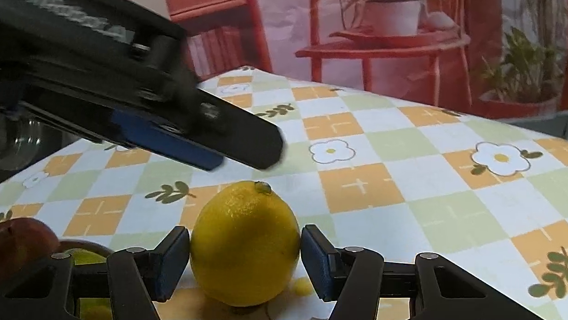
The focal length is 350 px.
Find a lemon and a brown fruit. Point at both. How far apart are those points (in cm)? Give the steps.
Lemon: at (244, 245), depth ≈ 12.2 cm
Brown fruit: at (11, 245), depth ≈ 15.6 cm
Gap across the image ≈ 13.2 cm
Depth gap = 15.6 - 12.2 = 3.4 cm
Total distance = √(gap across the image² + depth gap²) = √(13.2² + 3.4²) = 13.6 cm
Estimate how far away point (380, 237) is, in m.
0.20
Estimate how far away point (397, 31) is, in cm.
71.1
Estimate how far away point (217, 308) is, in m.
0.18
